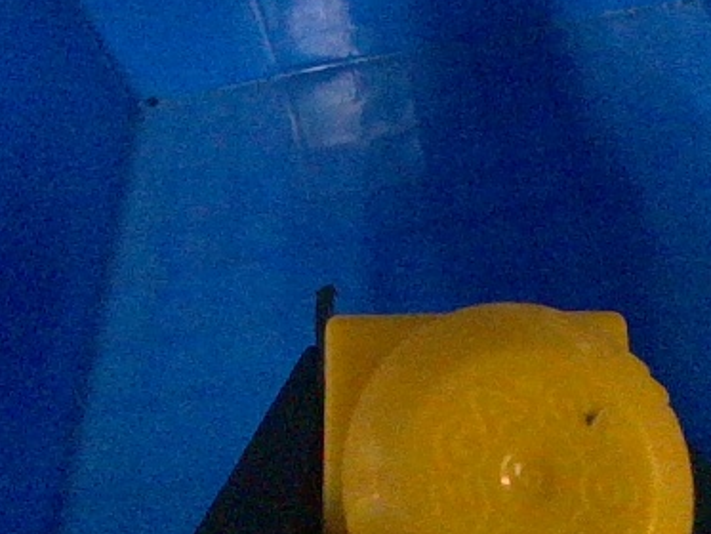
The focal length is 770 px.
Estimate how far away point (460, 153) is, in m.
0.360
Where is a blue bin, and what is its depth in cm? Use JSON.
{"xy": [326, 18], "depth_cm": 39.7}
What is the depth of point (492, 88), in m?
0.384
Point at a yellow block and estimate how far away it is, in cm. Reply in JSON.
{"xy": [513, 464], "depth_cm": 6.3}
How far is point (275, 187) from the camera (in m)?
0.368
